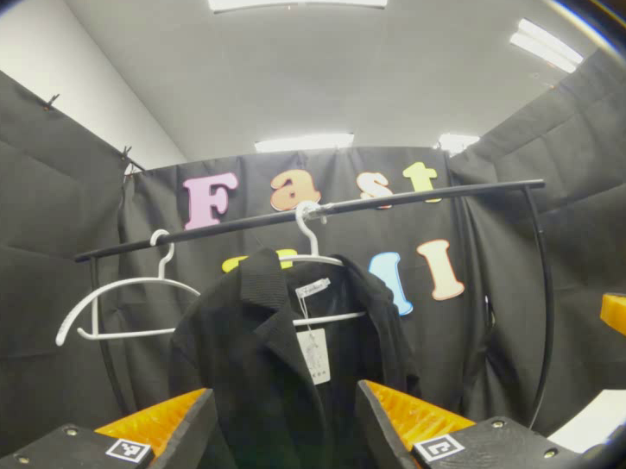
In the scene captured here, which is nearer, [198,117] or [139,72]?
[139,72]

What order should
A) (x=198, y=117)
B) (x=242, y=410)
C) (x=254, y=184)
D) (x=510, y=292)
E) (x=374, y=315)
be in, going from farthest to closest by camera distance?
(x=198, y=117) > (x=254, y=184) > (x=510, y=292) > (x=374, y=315) > (x=242, y=410)

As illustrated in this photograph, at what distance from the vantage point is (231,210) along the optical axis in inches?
50.14

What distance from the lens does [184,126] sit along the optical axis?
246.9 centimetres

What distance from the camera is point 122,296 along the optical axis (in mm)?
987

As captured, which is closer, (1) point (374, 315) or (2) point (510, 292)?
(1) point (374, 315)

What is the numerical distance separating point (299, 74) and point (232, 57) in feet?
2.012

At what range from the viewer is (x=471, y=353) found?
929 mm

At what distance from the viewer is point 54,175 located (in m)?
0.720

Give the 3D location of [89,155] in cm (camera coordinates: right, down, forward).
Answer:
(-104.0, -45.5, 94.5)

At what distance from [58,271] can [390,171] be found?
5.285ft

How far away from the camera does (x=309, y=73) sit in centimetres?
208.2

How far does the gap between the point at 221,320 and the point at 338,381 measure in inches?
9.51

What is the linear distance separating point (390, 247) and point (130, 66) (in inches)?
98.80

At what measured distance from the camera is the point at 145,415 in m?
0.085

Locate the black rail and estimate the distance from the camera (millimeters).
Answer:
(337, 209), 457 millimeters

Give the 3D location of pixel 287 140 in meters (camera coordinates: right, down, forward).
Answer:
(-0.265, -1.200, 2.912)

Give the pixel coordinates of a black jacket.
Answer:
[284,384]

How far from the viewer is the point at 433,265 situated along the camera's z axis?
1.097m

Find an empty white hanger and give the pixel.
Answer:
[125,304]
